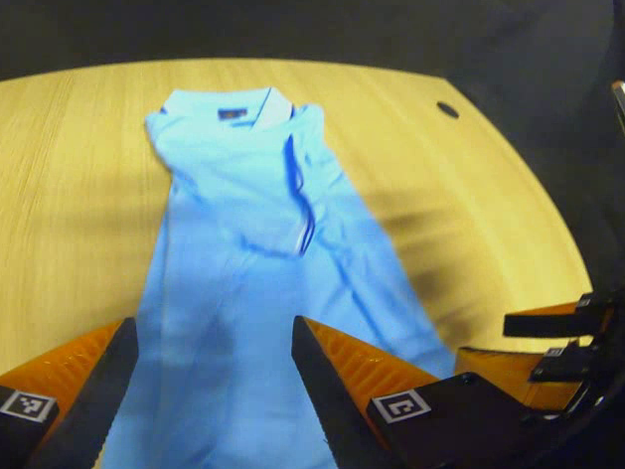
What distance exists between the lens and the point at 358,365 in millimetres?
122

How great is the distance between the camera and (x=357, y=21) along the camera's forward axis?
0.380 m

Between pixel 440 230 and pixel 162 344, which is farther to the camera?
pixel 440 230

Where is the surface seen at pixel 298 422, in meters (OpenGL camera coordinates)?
(0.003, -0.176, -0.221)

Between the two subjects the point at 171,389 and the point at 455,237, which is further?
the point at 455,237

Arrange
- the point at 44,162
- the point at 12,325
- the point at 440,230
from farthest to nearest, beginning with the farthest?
the point at 440,230 > the point at 44,162 > the point at 12,325

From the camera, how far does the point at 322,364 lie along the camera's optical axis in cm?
12.5

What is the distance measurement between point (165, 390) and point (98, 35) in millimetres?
468

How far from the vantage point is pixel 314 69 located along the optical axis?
46.3 cm

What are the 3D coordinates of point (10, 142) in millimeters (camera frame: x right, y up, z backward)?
(-354, 118, -236)

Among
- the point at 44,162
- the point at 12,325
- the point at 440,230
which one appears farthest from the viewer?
the point at 440,230

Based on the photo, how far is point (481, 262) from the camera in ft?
1.232

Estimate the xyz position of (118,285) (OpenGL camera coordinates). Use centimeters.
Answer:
(-15.7, -5.4, -22.7)

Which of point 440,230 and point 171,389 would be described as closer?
point 171,389

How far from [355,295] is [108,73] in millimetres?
461

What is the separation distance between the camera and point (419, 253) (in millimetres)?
348

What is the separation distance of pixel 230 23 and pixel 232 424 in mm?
508

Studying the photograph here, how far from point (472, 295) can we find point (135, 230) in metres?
0.378

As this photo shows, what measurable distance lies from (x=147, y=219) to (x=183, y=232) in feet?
0.128

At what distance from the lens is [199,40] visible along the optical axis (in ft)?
1.114

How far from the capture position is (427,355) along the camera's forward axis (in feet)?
0.955

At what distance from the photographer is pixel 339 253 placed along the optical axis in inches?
12.10
